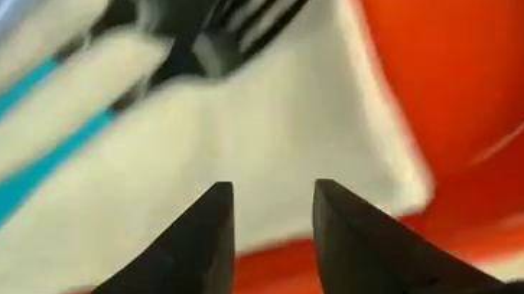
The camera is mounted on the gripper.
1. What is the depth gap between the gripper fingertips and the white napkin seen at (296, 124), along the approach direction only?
Around 1.9 inches forward.
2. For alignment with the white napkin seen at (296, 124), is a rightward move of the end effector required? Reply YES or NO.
YES
